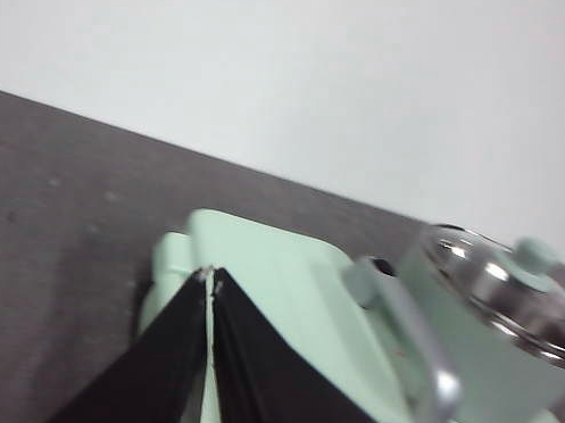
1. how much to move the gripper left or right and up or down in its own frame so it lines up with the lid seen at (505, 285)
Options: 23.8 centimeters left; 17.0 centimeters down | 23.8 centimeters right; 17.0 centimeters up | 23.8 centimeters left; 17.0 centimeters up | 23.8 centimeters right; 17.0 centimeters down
23.8 centimeters right; 17.0 centimeters down
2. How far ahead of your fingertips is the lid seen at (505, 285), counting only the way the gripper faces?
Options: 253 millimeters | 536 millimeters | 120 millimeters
253 millimeters
